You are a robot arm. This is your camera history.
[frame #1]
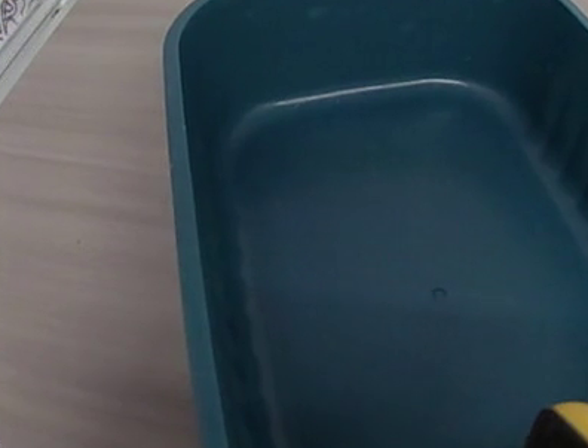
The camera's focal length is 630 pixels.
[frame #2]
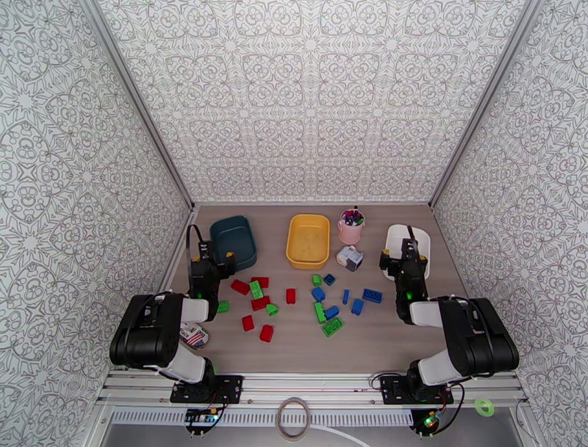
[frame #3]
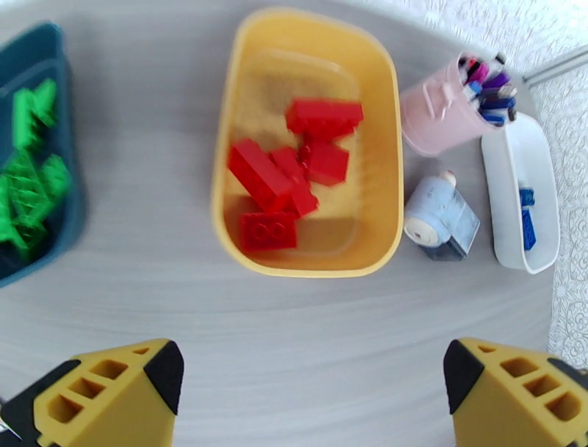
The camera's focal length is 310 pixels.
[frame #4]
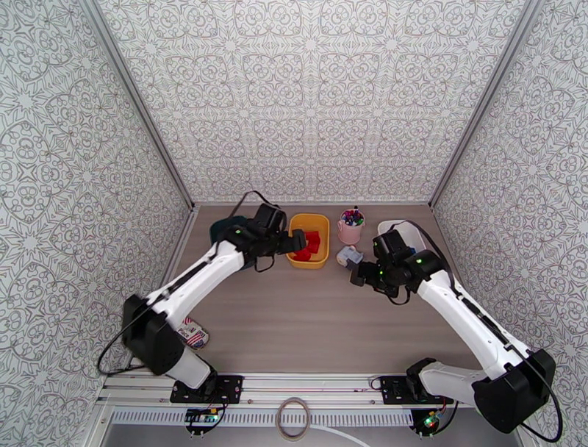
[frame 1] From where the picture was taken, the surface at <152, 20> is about 13.4 in away.
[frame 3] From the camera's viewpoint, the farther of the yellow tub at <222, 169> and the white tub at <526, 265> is the white tub.
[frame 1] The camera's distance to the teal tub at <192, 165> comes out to 7.0 in.
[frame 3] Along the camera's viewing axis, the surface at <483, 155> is 16.1 in out.
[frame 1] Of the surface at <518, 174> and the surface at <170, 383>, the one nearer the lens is the surface at <170, 383>.
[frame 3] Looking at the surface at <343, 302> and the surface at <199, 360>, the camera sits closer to the surface at <199, 360>.
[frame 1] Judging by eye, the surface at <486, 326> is 8.3 in from the camera.
